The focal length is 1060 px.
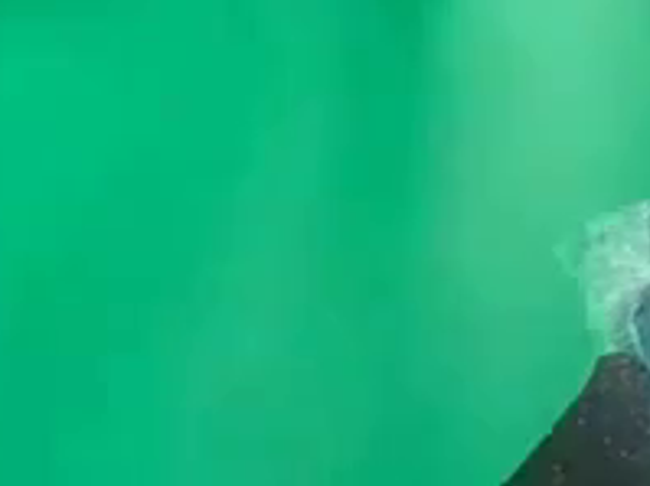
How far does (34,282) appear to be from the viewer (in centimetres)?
46.5

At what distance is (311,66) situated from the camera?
1.739ft

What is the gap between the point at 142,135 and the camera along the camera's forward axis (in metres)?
0.503

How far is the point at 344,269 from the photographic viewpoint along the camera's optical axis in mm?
478

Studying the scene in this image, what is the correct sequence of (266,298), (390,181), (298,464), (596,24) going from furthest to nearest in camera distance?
1. (596,24)
2. (390,181)
3. (266,298)
4. (298,464)

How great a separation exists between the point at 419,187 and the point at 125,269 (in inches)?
5.23

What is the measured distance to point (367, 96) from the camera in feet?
1.723

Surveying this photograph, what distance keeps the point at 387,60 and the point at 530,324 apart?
15.6 cm

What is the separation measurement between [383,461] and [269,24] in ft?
0.750

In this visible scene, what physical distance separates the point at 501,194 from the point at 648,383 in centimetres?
41.4

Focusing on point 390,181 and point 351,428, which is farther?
point 390,181

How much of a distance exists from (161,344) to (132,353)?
0.038 feet

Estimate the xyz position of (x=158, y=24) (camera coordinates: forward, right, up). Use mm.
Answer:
(535, -76, 104)

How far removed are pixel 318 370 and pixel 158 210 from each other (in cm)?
10.0

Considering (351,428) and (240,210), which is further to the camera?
(240,210)

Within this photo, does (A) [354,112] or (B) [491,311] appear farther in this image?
(A) [354,112]

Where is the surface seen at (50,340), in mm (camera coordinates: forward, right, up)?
(453, -103, -38)

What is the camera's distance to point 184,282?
0.470 m

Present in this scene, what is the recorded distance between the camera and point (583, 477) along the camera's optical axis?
75 millimetres

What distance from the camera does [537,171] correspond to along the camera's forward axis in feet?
1.676

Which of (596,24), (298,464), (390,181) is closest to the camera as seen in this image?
(298,464)

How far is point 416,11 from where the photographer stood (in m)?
0.554

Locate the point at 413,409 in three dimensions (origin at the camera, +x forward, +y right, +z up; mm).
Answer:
(447, 38, -69)
